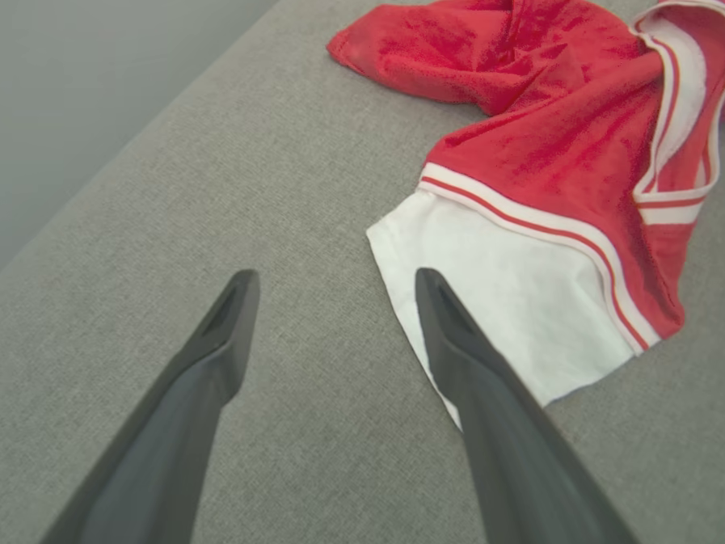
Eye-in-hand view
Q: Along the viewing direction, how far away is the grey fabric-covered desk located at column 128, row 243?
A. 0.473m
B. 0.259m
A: B. 0.259m
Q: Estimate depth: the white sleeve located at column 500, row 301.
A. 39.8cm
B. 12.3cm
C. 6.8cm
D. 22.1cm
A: D. 22.1cm
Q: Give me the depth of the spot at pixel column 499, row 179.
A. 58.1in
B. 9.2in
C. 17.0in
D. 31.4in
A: B. 9.2in
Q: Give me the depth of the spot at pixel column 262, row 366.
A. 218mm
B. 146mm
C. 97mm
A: A. 218mm
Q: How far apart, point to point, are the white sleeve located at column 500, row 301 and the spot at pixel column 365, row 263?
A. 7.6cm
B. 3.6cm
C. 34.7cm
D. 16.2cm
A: A. 7.6cm
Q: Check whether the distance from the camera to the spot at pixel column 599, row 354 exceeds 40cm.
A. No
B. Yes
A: A. No
